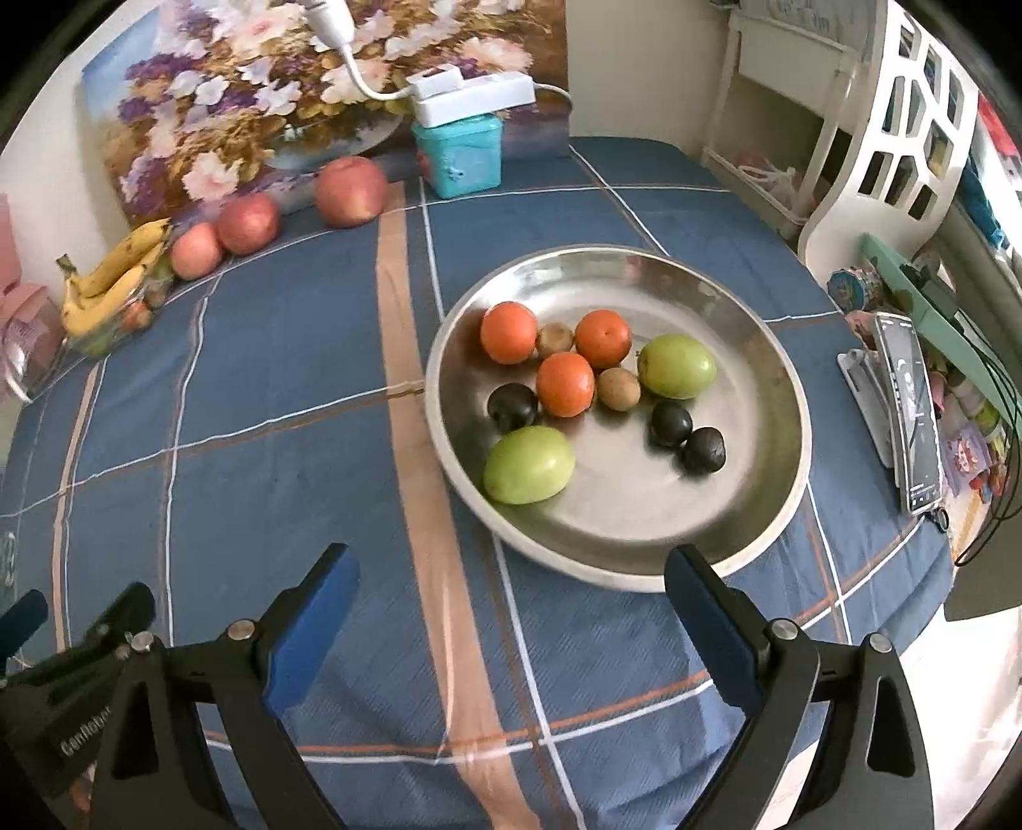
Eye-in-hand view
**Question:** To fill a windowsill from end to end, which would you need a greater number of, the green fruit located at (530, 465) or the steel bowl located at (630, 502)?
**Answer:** The green fruit

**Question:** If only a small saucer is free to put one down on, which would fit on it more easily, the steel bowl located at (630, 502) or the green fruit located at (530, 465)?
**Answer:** The green fruit

